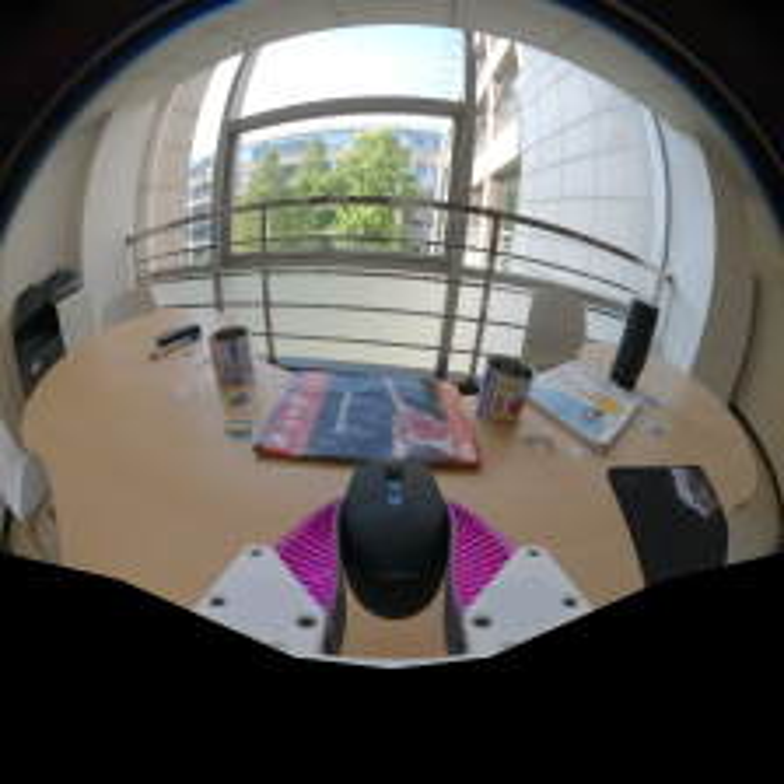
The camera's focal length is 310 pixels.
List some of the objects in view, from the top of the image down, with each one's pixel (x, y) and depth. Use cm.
white chair: [554, 327], 121.6 cm
printed mug: [229, 348], 43.3 cm
black cylindrical speaker: [631, 355], 53.7 cm
printed mug: [505, 386], 39.1 cm
white illustrated book: [579, 397], 49.7 cm

